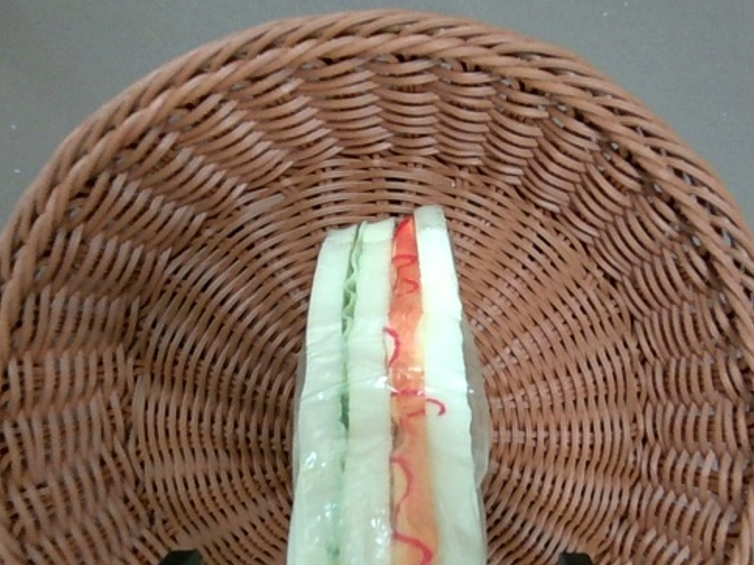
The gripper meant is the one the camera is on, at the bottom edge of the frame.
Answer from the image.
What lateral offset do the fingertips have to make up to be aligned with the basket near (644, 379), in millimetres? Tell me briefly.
Estimate: 102 mm right.
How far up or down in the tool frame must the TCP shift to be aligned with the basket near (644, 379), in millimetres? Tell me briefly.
Move the gripper 33 mm up.
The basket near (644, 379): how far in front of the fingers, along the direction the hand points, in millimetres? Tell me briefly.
The basket near (644, 379): 93 mm.
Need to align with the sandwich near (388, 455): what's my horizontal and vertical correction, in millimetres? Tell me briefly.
About 1 mm right and 29 mm up.
